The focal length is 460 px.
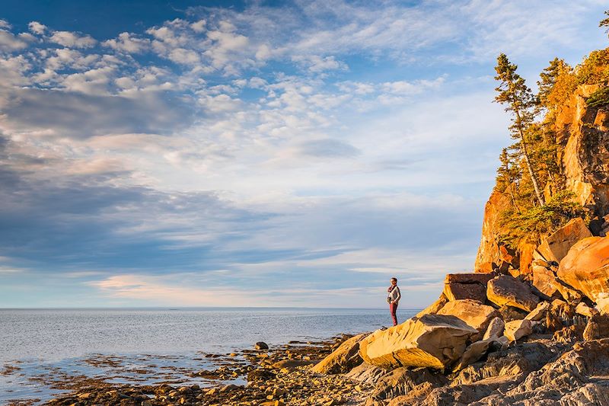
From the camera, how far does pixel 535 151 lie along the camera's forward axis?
161 ft

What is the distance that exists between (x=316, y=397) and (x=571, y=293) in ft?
68.6

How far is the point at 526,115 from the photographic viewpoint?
5253 cm

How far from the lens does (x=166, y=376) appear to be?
2814 cm

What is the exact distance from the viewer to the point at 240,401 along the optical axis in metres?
18.5

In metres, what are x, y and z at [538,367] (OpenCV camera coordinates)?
(7.51, 5.28, 14.68)

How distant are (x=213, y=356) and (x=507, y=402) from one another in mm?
31246

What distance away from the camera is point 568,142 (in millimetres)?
46656

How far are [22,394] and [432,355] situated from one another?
2114 centimetres

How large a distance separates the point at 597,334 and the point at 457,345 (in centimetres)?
535

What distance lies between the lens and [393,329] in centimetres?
1762

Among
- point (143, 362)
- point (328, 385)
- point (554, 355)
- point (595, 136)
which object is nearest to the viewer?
point (554, 355)

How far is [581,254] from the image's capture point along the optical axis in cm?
2845

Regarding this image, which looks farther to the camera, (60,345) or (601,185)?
(60,345)

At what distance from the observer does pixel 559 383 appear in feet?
39.4

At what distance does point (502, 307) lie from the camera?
27.2m

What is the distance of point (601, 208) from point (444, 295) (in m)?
18.6

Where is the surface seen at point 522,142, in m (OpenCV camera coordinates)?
(23.69, -6.62, 49.69)

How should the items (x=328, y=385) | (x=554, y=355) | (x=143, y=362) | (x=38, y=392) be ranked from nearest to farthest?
(x=554, y=355)
(x=328, y=385)
(x=38, y=392)
(x=143, y=362)

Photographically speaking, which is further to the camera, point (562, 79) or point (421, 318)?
point (562, 79)

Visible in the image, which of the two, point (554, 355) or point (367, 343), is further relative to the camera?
point (367, 343)

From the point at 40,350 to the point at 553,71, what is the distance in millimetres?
73027

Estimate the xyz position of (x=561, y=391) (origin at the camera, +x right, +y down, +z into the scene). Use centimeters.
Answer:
(647, 473, 1152)
